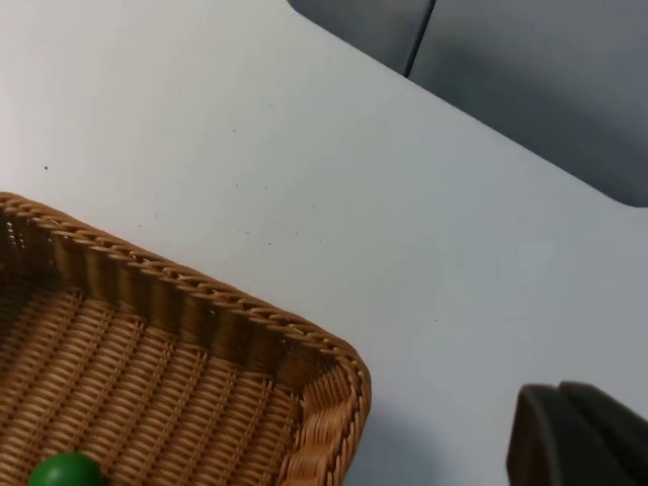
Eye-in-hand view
Could you estimate how far the ball at [66, 471] is from the camera? Round it.
Somewhere near 37 cm.
Tell me how far into the scene the spot at [482, 149] sits, measured from the camera. Round it.
It's about 55 cm away.
depth from camera for the basket at [334, 376]
Round it.
Depth: 40 cm.
How far is the spot at [130, 390] located from the basket at [334, 376]? Round it.
roughly 14 cm
What depth would a depth sensor at the camera report for the spot at [463, 31]? Round it.
Estimated at 57 cm.
depth of the spot at [94, 167]
Round it.
Depth: 49 cm.
what depth is the spot at [457, 395] at
Round it.
Around 46 cm.
